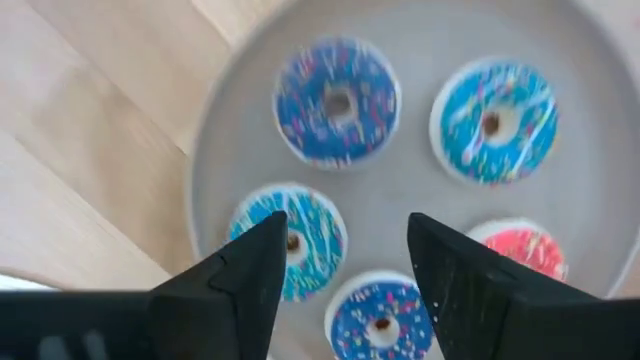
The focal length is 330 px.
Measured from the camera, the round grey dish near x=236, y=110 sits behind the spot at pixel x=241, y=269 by 7.0 cm.
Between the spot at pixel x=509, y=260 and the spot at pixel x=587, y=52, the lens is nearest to the spot at pixel x=509, y=260.
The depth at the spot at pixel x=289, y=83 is 12.1 cm.
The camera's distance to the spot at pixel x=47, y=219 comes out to 14.5 cm.
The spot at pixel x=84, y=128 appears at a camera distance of 13.8 cm.
